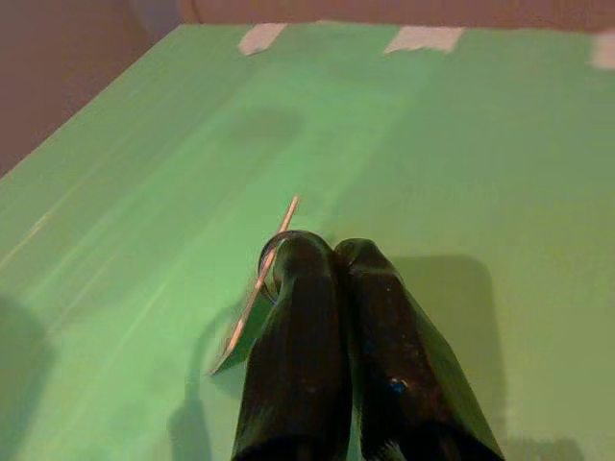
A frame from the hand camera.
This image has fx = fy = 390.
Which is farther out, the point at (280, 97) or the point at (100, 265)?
The point at (280, 97).
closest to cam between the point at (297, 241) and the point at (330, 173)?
The point at (297, 241).
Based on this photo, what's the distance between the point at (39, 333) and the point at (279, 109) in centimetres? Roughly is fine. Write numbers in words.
Eighteen centimetres.
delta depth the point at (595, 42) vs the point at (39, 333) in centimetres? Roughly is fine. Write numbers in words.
Three centimetres.
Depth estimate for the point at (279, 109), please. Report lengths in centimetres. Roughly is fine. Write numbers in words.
Twenty-five centimetres.
